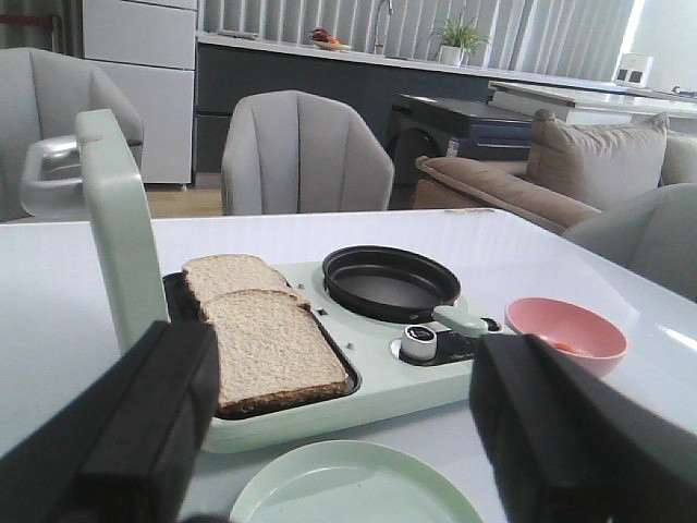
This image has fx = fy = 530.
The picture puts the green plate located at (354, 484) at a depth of 428 millimeters.
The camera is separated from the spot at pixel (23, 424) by 443 millimeters.
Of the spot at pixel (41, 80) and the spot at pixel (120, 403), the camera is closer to the spot at pixel (120, 403).
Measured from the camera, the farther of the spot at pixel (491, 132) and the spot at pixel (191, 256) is the spot at pixel (491, 132).
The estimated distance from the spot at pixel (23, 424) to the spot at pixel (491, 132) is 2191 millimeters.
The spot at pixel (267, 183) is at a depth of 1462 millimeters.
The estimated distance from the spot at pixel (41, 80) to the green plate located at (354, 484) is 1573 millimeters.
